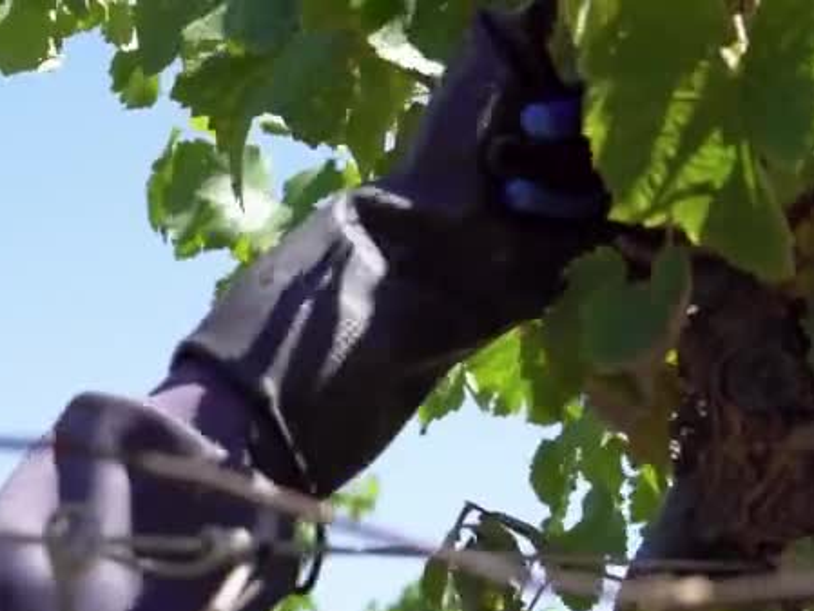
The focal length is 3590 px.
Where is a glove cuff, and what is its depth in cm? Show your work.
Pixel: (356, 329)
Edges: (243, 390), (515, 252)
Apparent size = √((515 − 243)² + (390 − 252)²) = 305 px
Physical size ≈ 14.9 cm
Distance from the camera = focal length × physical size / apparent size = 3590 × 14.9 / 305 = 175.4 cm
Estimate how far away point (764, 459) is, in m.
1.792
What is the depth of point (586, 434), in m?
2.257
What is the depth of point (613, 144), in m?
1.633
